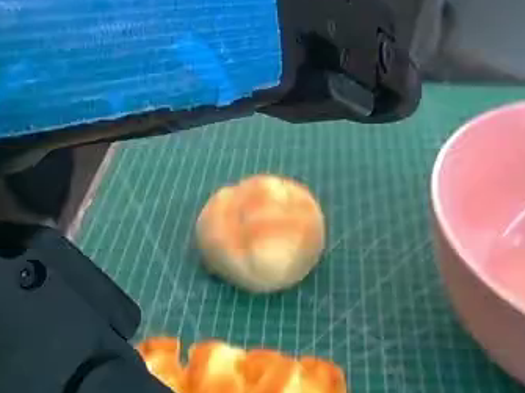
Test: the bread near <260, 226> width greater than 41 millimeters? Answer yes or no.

Yes.

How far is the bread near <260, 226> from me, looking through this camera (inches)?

About 14.2 inches.

